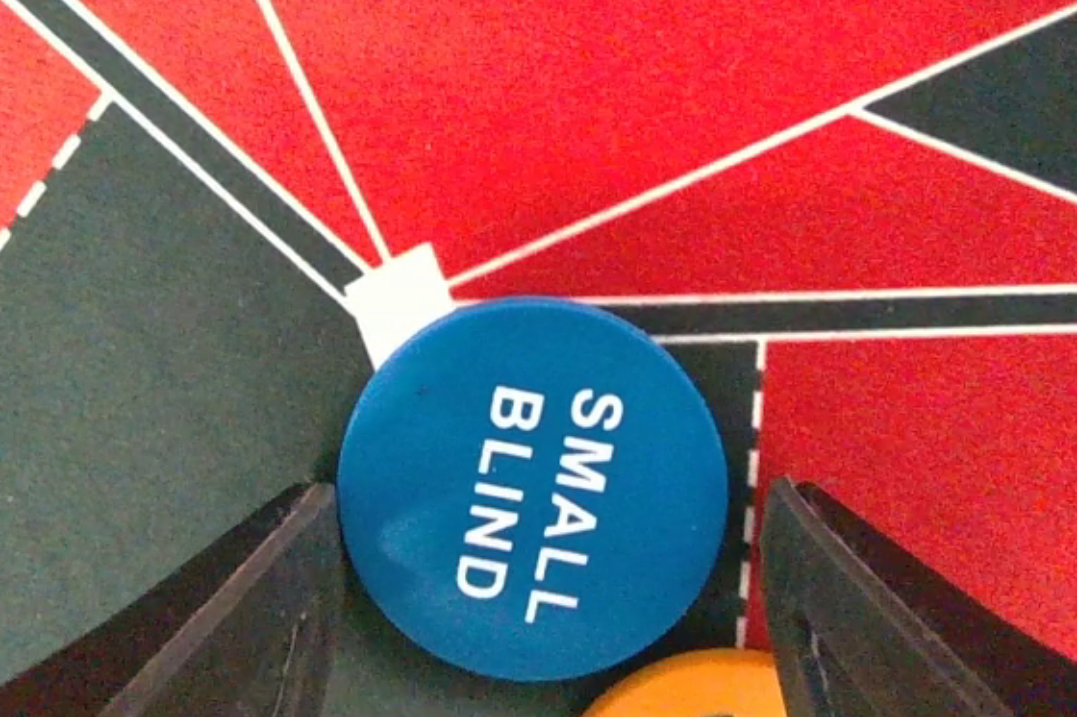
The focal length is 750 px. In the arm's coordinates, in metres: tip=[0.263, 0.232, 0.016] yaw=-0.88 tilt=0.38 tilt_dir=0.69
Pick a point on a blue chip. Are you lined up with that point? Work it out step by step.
Blue chip: at (533, 473)
Where the gripper would land: (553, 528)
Error right in the picture: about -0.003 m
Error up in the picture: about 0.009 m
Picture right, in the arm's axes = (cos(yaw), sin(yaw)) = (cos(-0.88), sin(-0.88)) = (0.637, -0.771)
Picture up, in the arm's axes = (-sin(yaw), cos(yaw)) = (0.771, 0.637)
Move = error right * picture right + error up * picture up = -0.003 * (0.637, -0.771) + 0.009 * (0.771, 0.637) = (0.005, 0.008) m
Goal = tip + move = (0.263, 0.232) + (0.005, 0.008) = (0.268, 0.240) m
Length of the move = sqrt(0.005^2 + 0.008^2) = 0.009 m
Lined up (within 0.02 m)? 0.009 < 0.02, so yes
